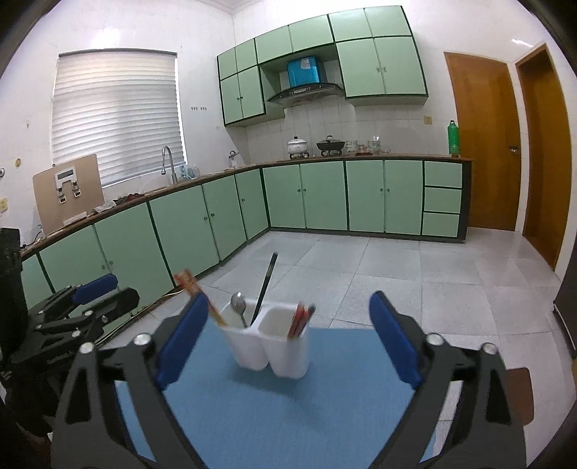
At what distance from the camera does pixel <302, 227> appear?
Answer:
2.406 metres
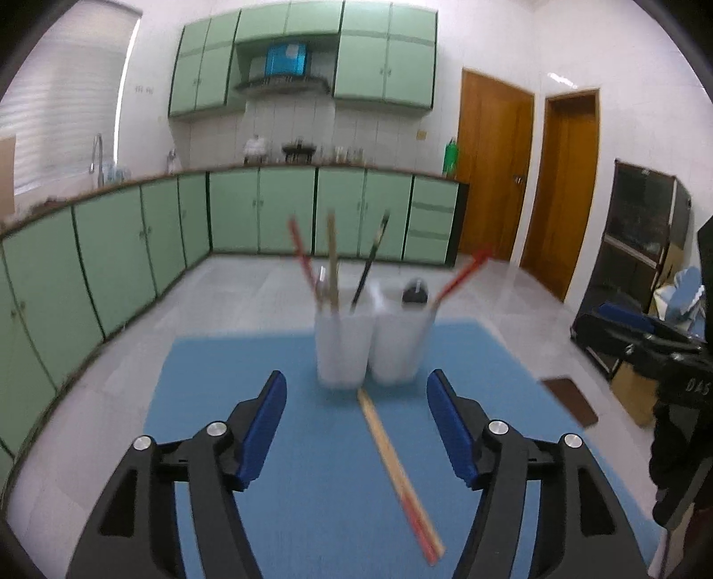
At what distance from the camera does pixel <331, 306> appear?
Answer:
0.289 metres
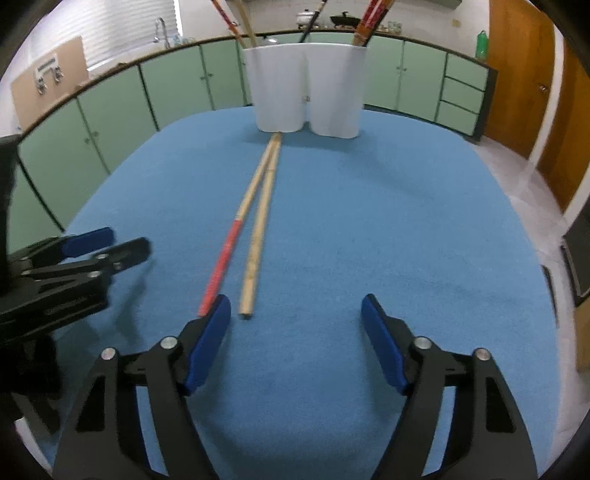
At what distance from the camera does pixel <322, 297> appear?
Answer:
0.131 metres
